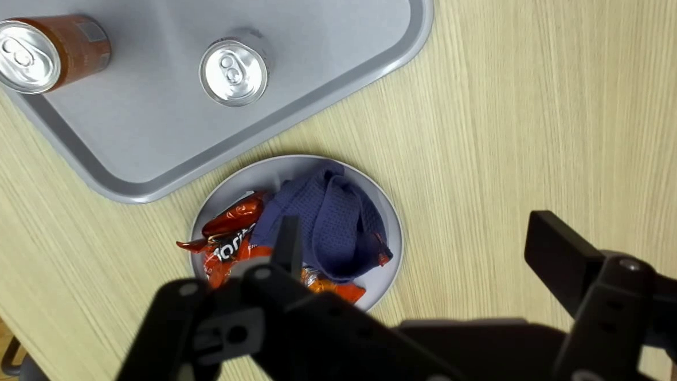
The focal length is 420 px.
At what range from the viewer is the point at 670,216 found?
1.896 ft

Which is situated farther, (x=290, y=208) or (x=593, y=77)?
(x=593, y=77)

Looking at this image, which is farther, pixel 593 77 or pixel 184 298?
pixel 593 77

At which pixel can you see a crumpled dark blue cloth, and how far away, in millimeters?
(332, 222), 441 millimeters

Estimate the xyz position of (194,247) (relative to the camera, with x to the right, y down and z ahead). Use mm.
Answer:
(-155, 61, 450)

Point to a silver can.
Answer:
(234, 73)

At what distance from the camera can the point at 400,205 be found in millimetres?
528

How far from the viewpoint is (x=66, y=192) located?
0.47 m

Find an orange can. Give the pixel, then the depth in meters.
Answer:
(74, 50), 0.339 meters

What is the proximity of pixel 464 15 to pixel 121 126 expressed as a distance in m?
0.39

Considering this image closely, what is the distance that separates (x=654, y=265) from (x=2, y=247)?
0.86 metres

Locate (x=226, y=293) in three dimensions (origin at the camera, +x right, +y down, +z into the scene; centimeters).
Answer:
(-3.0, 2.7, 11.2)

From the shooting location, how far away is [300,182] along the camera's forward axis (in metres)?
0.45

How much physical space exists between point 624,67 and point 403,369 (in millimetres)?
546

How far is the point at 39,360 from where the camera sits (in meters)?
0.57

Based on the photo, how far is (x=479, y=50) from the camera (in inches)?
17.96

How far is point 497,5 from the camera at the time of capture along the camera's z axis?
43.9 cm

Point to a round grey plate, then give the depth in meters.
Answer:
[266,173], 0.483 meters

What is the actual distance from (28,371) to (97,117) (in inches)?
31.23

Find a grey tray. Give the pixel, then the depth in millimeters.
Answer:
(148, 125), 449 millimeters

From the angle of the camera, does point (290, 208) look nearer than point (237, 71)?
No

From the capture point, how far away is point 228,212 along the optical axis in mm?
462

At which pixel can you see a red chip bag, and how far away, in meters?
[231,250], 0.445 meters
